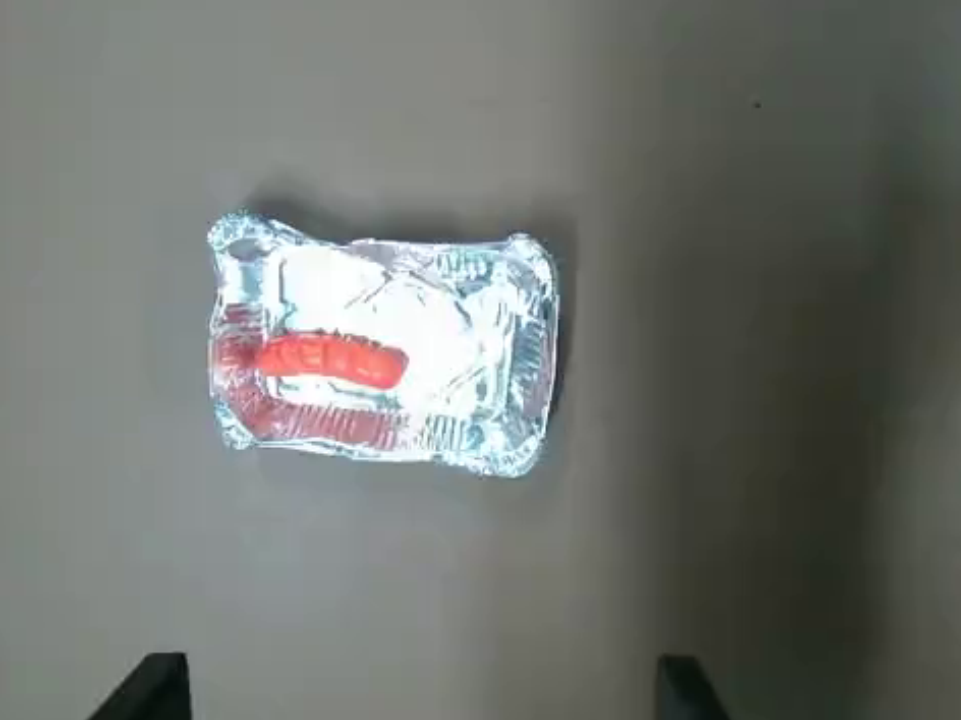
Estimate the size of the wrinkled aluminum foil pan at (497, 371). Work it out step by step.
Physical size ≈ 22.6 cm
Edge pixels: (211, 331), (556, 359)
Size in pixels = √((556 - 211)² + (359 - 331)²) = 346 px
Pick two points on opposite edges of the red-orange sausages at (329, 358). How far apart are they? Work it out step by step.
Physical size ≈ 10.0 cm
Edge pixels: (258, 349), (404, 368)
Size in pixels = √((404 - 258)² + (368 - 349)²) = 147 px
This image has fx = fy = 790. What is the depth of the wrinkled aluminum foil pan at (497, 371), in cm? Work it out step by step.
Distance from the camera = focal length × physical size / size in pixels = 790 × 22.6 / 346 = 51.6 cm
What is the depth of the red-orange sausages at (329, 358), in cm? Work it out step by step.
Distance from the camera = focal length × physical size / size in pixels = 790 × 10.0 / 147 = 53.7 cm
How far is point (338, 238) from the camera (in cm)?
54.3
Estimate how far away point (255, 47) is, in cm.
51.7
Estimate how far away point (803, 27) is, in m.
0.51
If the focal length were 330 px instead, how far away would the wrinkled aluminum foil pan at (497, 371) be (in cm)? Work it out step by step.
Distance from the camera = focal length × physical size / size in pixels = 330 × 22.6 / 346 = 21.6 cm
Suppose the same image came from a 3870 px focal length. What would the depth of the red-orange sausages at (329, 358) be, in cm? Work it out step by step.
Distance from the camera = focal length × physical size / size in pixels = 3870 × 10.0 / 147 = 263.3 cm
